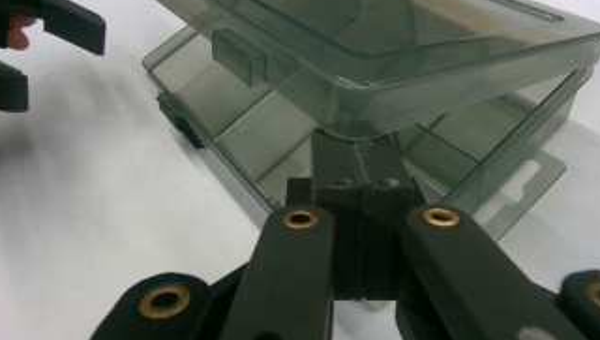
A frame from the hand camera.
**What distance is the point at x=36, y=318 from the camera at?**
22.6 centimetres

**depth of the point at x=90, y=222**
25.0 centimetres

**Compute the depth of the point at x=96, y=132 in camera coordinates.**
29.7 centimetres

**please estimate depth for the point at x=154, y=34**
34.4 centimetres

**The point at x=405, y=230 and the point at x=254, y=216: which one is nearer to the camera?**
The point at x=405, y=230

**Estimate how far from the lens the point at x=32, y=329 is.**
22.3 centimetres

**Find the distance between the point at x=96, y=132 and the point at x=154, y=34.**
10.1 centimetres

